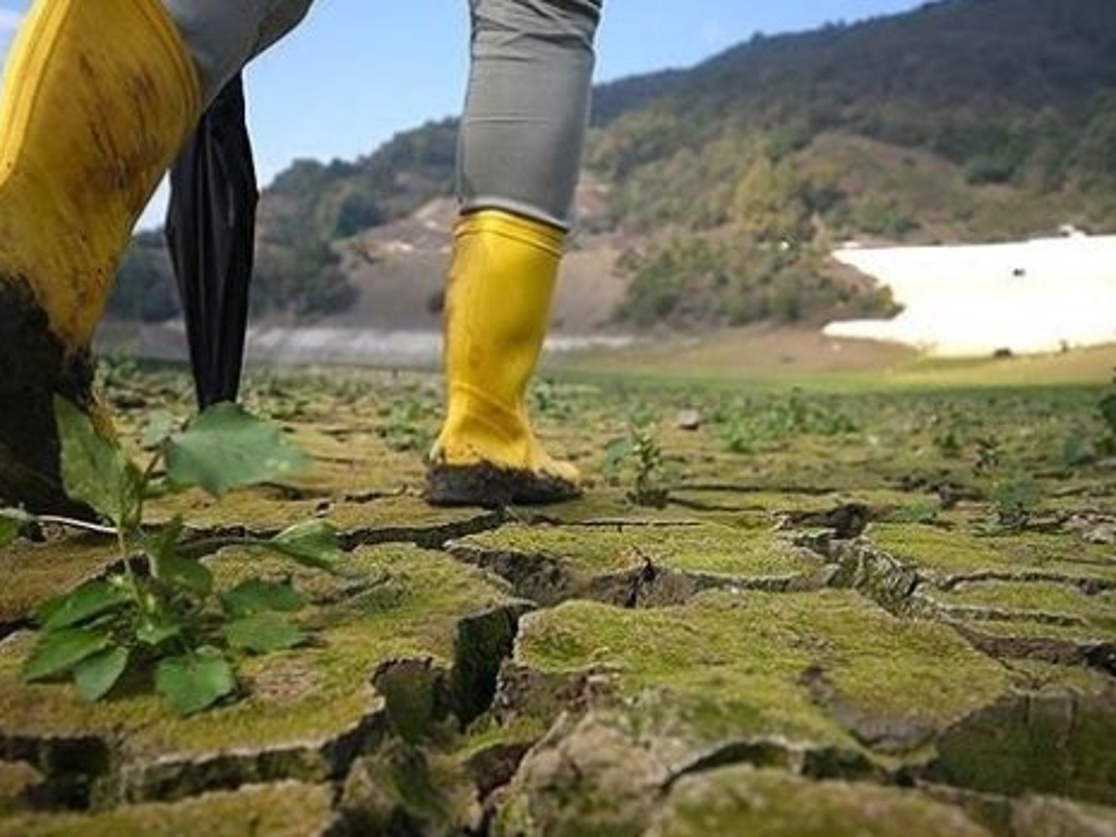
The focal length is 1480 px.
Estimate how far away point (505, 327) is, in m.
1.53
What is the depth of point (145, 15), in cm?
115.1
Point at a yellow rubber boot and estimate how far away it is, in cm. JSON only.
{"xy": [495, 365], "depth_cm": 153.1}
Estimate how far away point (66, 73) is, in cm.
110.1
